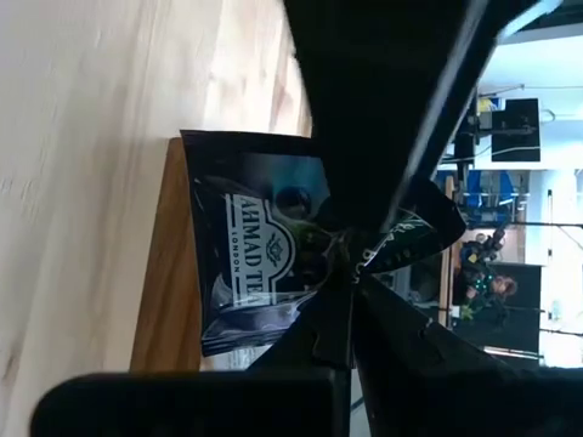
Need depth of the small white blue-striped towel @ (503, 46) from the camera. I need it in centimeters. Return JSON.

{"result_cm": null}

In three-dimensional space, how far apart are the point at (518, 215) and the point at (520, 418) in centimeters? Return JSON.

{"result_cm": 413.9}

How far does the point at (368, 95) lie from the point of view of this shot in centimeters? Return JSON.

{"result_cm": 6.8}

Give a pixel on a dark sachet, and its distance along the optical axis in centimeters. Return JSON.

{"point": [269, 261], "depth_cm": 10.6}

